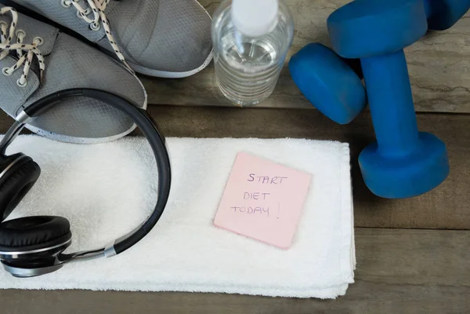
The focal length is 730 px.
**distance from camera to the pink sticky note? [inches] Tell me briefly.**
Roughly 28.2 in from the viewpoint.

**depth of the dumbbell handle at column 391, row 103
[inches] Tell me briefly.**
The camera is 25.8 in from the dumbbell handle at column 391, row 103.

**Is the blue dumbbell at column 329, row 82 at less than 55 in from the camera? Answer yes or no.**
Yes

**Roughly how far is the blue dumbbell at column 329, row 82 from the pink sticky note at column 263, row 200 in the actual scene? [inches] Tell me briefly.**
5.3 in or so.

